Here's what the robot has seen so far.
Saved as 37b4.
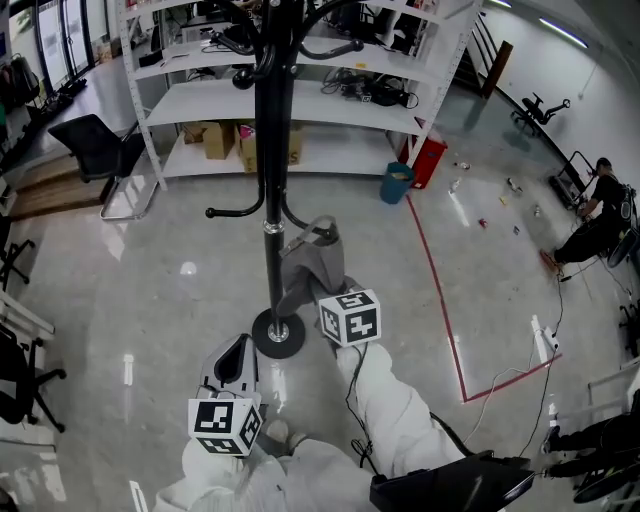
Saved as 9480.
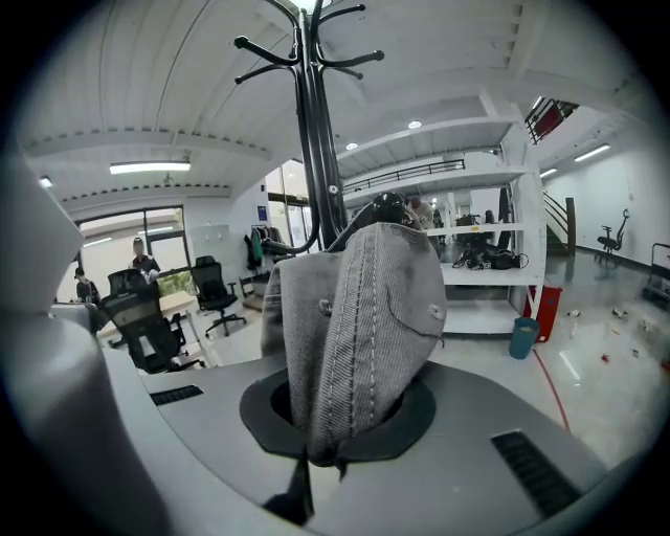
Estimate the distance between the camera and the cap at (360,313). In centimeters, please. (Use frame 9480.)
5 cm

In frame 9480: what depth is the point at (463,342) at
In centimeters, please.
115 cm

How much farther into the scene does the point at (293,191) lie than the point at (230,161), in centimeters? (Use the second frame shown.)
315 cm

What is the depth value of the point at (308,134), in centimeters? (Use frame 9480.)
18 cm

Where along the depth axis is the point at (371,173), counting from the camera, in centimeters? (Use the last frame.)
174 cm

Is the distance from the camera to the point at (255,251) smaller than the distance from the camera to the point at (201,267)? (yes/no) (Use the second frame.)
no

